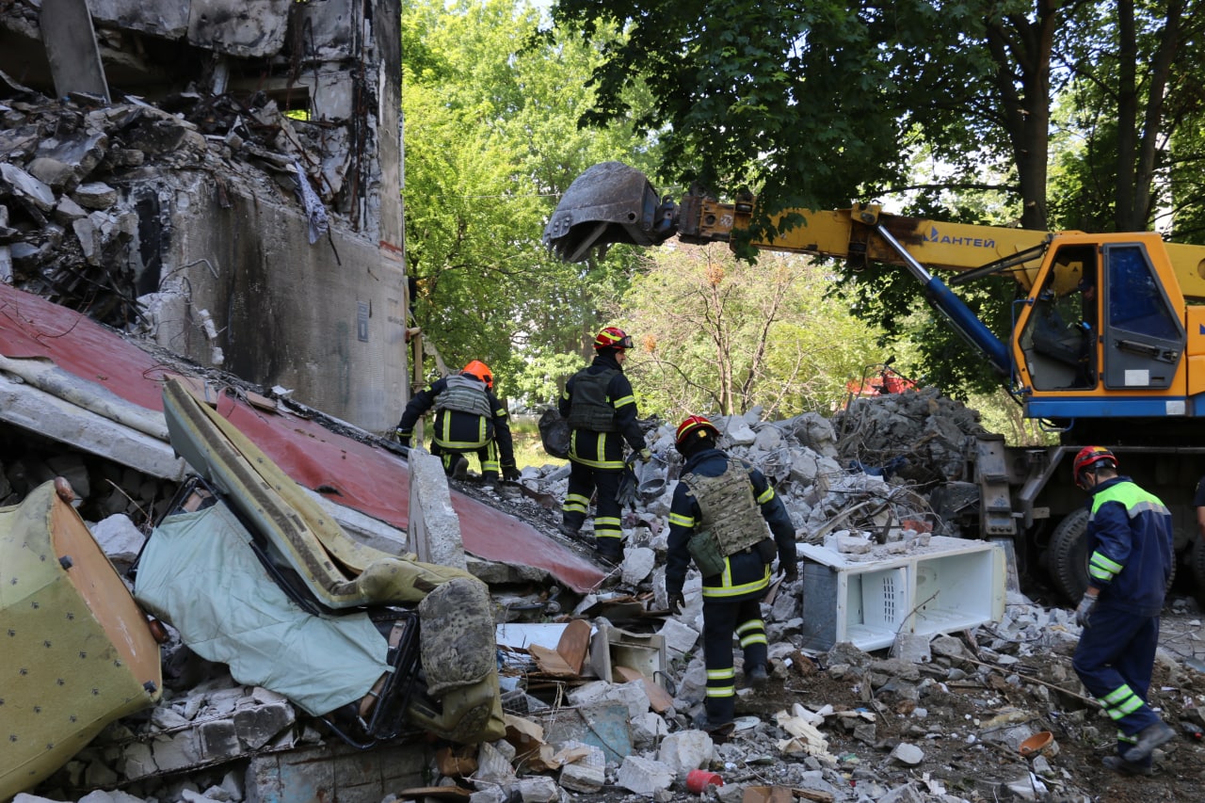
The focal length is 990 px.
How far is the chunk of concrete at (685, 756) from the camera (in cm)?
430.1
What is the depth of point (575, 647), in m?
4.887
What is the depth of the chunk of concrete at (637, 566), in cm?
688.7
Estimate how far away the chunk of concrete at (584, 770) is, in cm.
393.8
